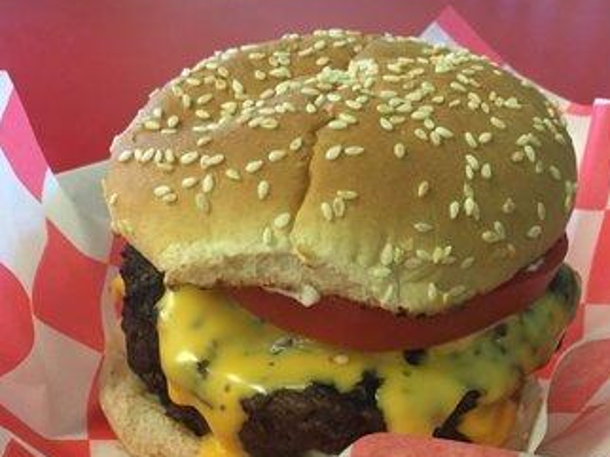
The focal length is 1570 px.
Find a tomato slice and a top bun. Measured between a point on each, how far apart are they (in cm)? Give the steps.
Tomato slice: at (398, 327), depth ≈ 35.6 cm
Top bun: at (343, 171), depth ≈ 34.7 cm
Difference in the image plane ≈ 3.7 cm
Depth difference = 35.6 - 34.7 = 0.9 cm
Straight-line distance = √(difference in the image plane² + depth difference²) = √(3.7² + 0.9²) = 3.8 cm
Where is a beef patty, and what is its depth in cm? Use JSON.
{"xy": [273, 410], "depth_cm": 36.3}
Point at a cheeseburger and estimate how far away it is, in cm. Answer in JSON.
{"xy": [332, 262], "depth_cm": 34.3}
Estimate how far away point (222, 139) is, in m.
0.360
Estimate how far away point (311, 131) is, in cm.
35.8
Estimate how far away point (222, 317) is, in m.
0.371
